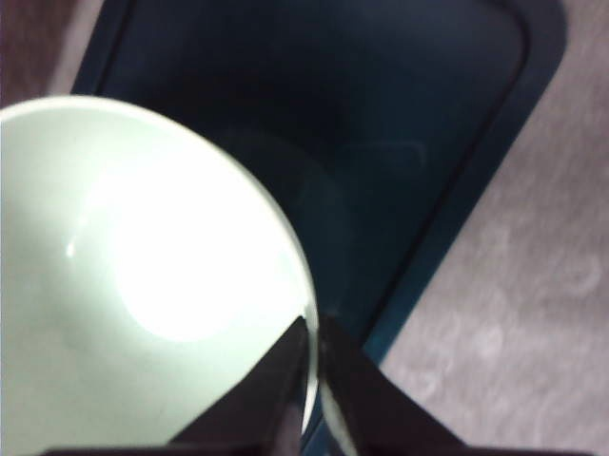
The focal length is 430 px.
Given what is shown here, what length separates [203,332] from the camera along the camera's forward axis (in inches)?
6.59

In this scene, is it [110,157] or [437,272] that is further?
[437,272]

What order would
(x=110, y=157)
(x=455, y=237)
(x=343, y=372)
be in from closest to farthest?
(x=343, y=372), (x=110, y=157), (x=455, y=237)

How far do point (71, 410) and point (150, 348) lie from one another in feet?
0.106

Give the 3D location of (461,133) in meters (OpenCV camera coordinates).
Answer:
(0.053, -0.033, 0.153)

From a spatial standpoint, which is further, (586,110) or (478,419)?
(478,419)

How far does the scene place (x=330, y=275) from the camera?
0.553ft

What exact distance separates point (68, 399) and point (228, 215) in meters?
0.085

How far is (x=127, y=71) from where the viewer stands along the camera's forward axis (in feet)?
0.552

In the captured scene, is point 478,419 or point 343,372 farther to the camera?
point 478,419

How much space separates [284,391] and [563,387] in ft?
0.441

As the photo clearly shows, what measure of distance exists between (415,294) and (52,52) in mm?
172

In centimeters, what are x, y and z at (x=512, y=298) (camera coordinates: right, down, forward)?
(7.5, 2.7, 16.3)

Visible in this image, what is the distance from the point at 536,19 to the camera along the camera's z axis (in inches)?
5.53

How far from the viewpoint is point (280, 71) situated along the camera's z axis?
0.525 feet

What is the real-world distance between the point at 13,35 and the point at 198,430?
0.183m

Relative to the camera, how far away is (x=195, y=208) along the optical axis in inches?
6.05

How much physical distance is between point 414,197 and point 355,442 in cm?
10.5

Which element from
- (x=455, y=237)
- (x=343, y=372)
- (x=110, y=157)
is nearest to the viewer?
(x=343, y=372)

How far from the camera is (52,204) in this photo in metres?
0.146

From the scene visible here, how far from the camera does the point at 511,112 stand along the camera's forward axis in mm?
148

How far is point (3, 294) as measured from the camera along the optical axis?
0.473 feet

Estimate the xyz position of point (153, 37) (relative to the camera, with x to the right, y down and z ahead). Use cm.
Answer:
(-6.1, -7.2, 16.5)
